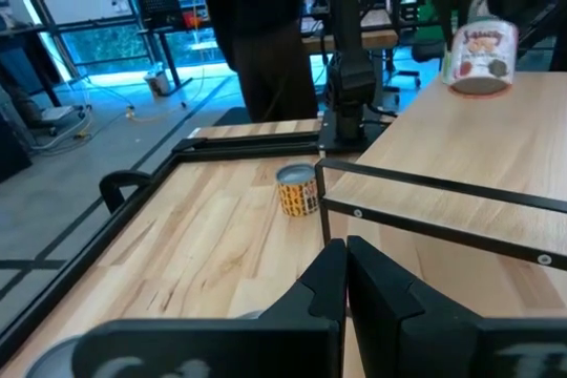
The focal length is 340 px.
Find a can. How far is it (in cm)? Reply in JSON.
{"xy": [295, 176], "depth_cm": 50.0}
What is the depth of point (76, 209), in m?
2.106
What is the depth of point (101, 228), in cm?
51.1
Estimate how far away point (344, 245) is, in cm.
9.7
